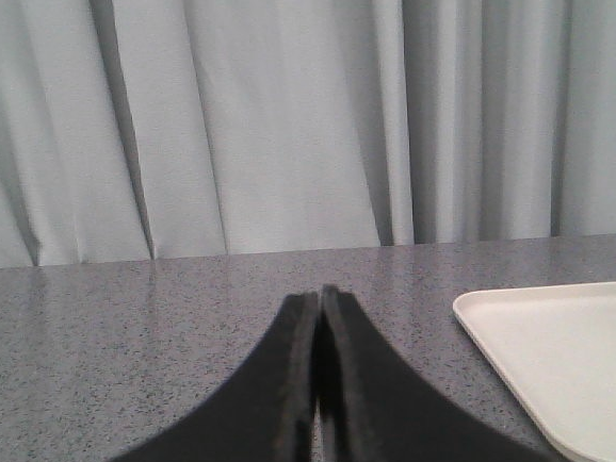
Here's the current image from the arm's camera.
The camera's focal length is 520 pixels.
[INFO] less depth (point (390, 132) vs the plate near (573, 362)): The plate near (573, 362)
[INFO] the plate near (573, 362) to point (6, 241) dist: 61.6 centimeters
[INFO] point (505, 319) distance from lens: 41.8 centimeters
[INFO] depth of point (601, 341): 37.6 centimeters
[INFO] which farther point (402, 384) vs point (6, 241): Point (6, 241)
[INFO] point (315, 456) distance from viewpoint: 29.0 centimeters
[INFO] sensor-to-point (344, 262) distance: 59.2 centimeters
